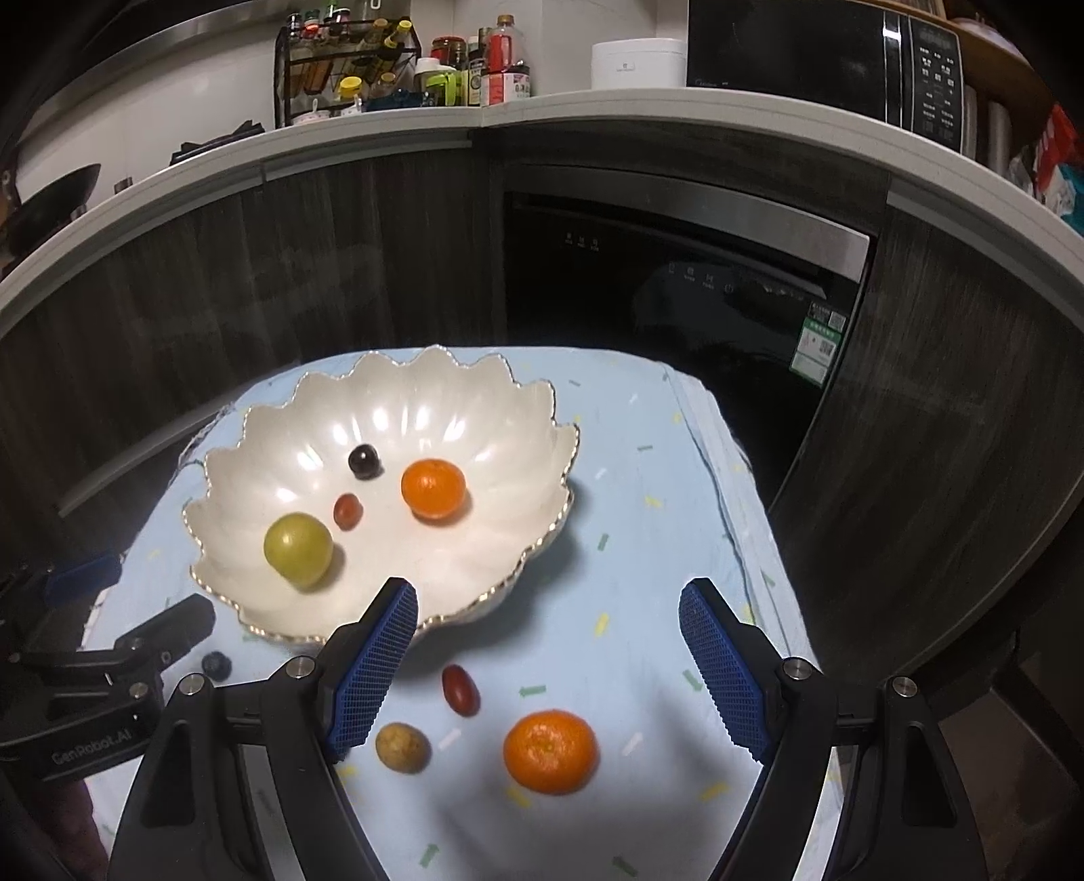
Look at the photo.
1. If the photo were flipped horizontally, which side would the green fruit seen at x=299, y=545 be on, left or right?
right
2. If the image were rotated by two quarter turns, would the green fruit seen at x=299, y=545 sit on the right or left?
right
